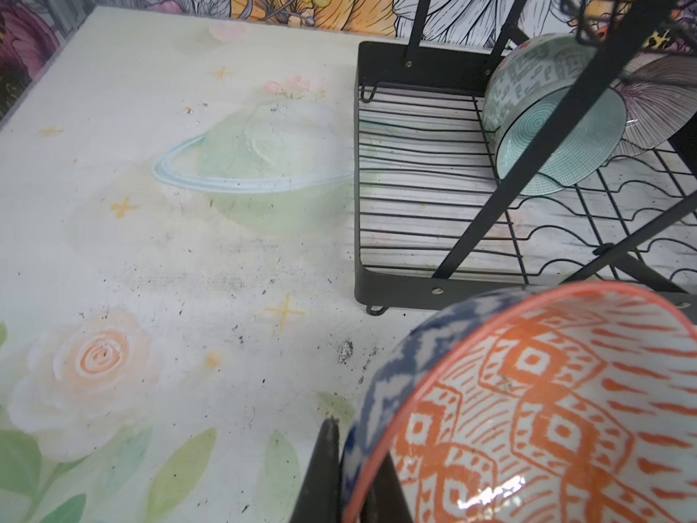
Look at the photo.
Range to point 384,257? roughly 302 millimeters
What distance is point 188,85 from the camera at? roughly 396 millimeters
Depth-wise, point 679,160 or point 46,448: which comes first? point 46,448
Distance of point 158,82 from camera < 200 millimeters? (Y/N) N
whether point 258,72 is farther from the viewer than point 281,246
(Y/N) Y
